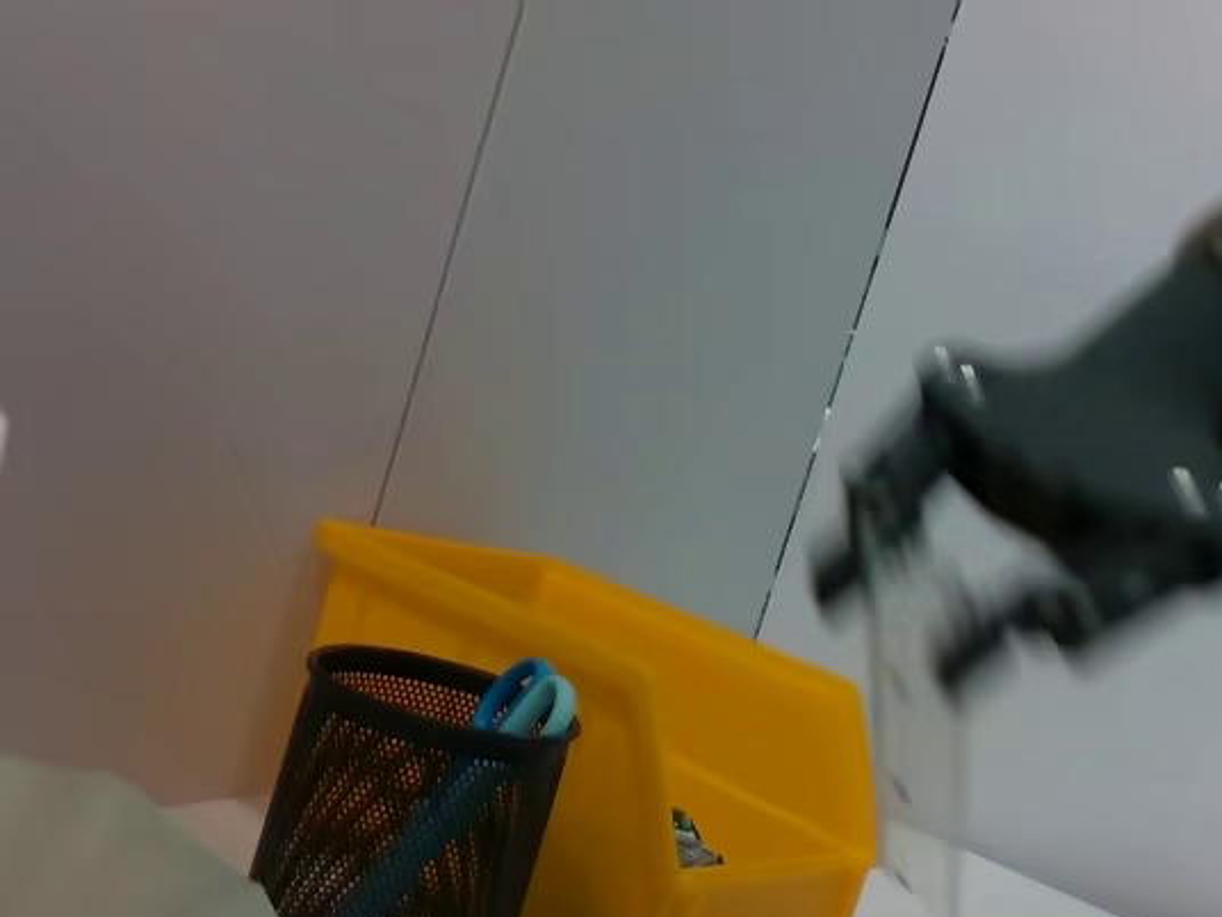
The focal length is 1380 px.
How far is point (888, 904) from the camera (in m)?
0.712
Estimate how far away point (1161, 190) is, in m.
0.852
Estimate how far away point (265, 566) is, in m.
0.547
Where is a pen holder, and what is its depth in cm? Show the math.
Location: (388, 763)
Edge pixels: (262, 836), (520, 906)
Span in the image = sqrt((520 - 262)**2 + (906 - 836)**2) = 267 px
Physical span ~ 7.6 cm
Distance from the camera = focal length * physical span / span in the image = 1380 * 7.6 / 267 = 39.3 cm
